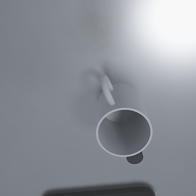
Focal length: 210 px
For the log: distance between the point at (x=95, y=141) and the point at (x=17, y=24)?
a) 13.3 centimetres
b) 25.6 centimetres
b
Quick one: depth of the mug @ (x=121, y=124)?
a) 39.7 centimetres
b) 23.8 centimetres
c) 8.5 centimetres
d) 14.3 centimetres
a
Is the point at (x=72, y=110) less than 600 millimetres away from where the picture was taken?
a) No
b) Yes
b
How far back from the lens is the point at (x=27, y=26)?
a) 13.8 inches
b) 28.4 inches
a
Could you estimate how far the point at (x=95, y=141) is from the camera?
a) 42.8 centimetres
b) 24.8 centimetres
a
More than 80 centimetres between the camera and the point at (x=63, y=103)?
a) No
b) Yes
a
